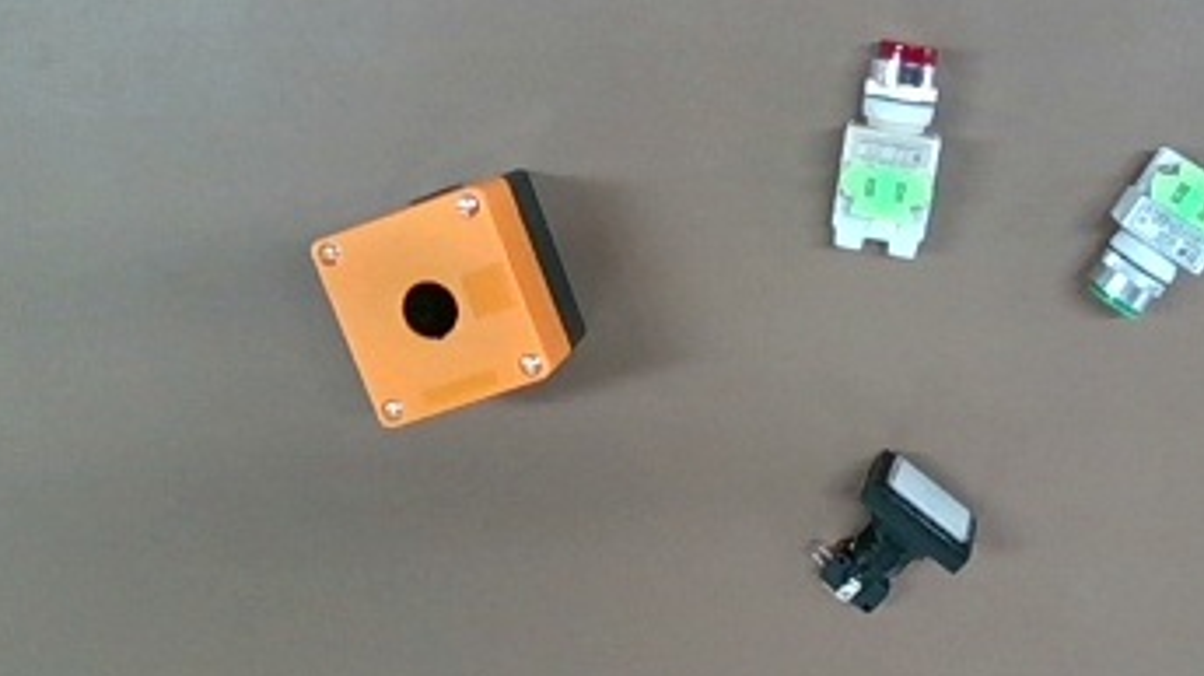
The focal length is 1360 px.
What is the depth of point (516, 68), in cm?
54.9
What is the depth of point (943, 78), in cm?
54.0
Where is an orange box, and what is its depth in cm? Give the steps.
Location: (453, 292)
Edges: (346, 340), (557, 262)
Span in the image = √((557 − 346)² + (340 − 262)²) = 225 px
Real span ≈ 8.4 cm
Distance = focal length × real span / span in the image = 1360 × 8.4 / 225 = 50.8 cm
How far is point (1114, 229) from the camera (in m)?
0.546
